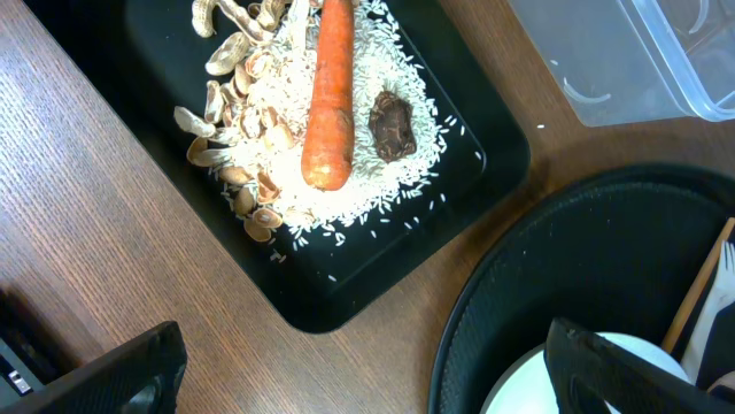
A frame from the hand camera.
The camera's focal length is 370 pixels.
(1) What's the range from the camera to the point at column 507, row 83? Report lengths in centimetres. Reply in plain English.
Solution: The z-distance from the camera to the point at column 507, row 83 is 27.6 cm.
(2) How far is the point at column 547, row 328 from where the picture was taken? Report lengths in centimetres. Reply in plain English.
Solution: The image puts the point at column 547, row 328 at a depth of 29.1 cm.
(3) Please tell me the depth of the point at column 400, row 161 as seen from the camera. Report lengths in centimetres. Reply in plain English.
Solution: The z-distance from the camera to the point at column 400, row 161 is 26.2 cm.
